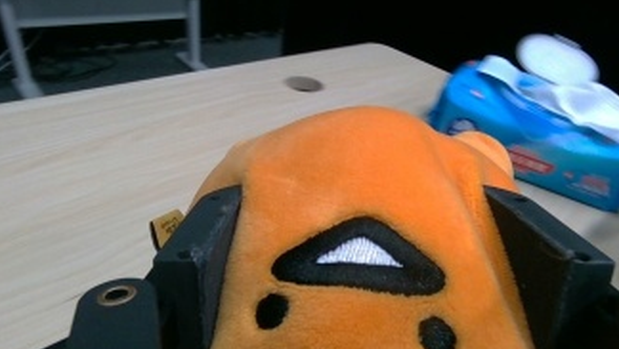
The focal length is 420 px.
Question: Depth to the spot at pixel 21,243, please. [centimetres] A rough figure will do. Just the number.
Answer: 27

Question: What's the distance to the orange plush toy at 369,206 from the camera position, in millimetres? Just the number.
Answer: 83

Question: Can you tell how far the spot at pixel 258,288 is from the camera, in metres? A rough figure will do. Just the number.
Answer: 0.08

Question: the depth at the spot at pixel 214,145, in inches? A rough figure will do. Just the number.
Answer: 15

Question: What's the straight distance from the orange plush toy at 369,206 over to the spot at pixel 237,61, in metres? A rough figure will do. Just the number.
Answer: 2.52

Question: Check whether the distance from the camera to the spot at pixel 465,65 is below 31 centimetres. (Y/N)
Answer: N

